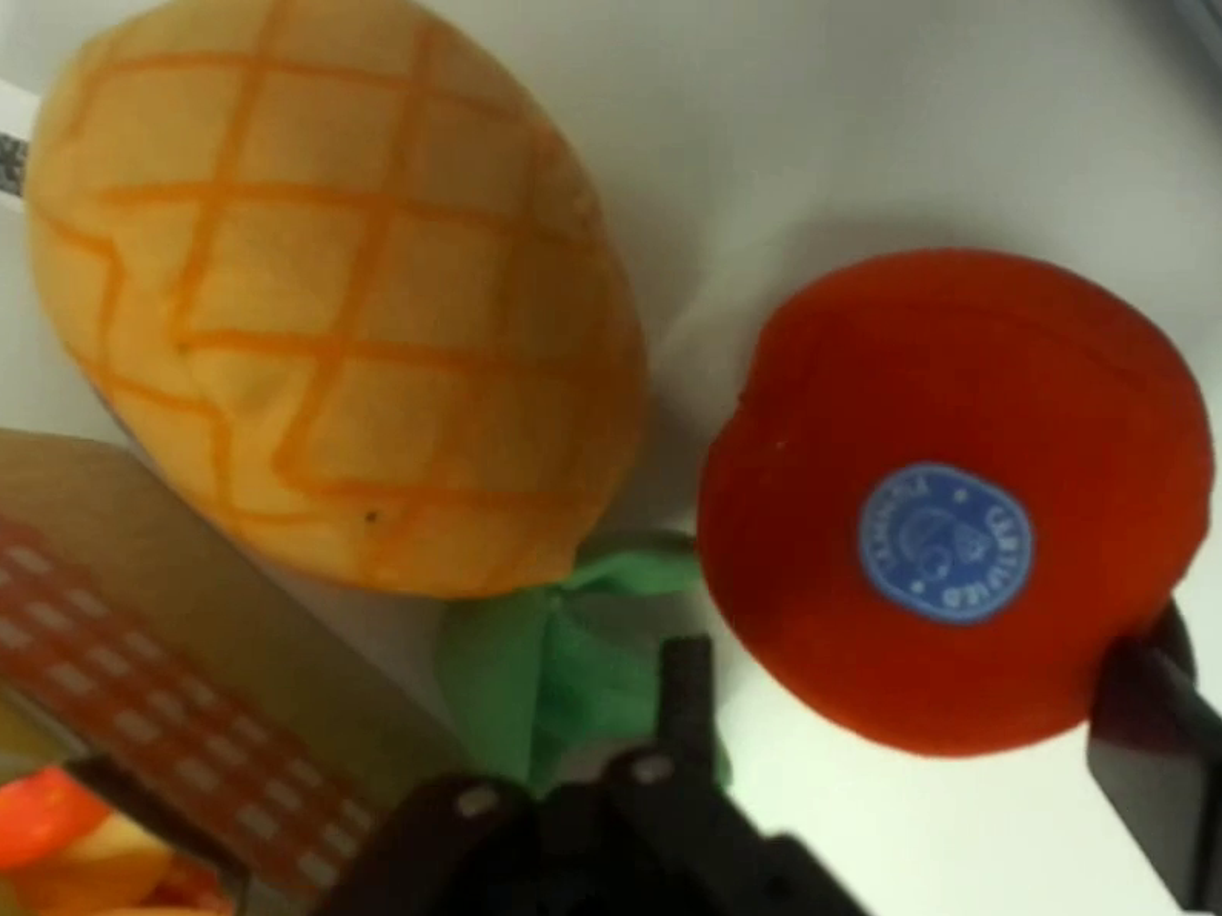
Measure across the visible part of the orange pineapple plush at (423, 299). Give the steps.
True size: about 8.3 cm
Edge pixels: (40, 299), (632, 299)
Apparent size = 632 - 40 = 592 px
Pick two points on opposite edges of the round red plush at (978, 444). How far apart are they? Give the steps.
True size: about 7.5 cm
Edge pixels: (839, 723), (1065, 271)
Apparent size = sqrt((1065 - 839)^2 + (723 - 271)^2) = 505 px
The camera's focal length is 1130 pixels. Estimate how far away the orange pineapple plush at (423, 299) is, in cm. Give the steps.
Distance from the camera = focal length * true size / apparent size = 1130 * 8.3 / 592 = 15.8 cm
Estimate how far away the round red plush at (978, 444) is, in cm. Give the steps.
Distance from the camera = focal length * true size / apparent size = 1130 * 7.5 / 505 = 16.8 cm
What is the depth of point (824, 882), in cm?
9.7
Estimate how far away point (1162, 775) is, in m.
0.140
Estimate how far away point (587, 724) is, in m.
0.201
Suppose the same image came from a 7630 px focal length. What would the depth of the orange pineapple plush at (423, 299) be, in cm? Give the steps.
Distance from the camera = focal length * true size / apparent size = 7630 * 8.3 / 592 = 107.0 cm
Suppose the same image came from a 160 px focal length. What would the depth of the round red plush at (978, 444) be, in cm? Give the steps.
Distance from the camera = focal length * true size / apparent size = 160 * 7.5 / 505 = 2.4 cm
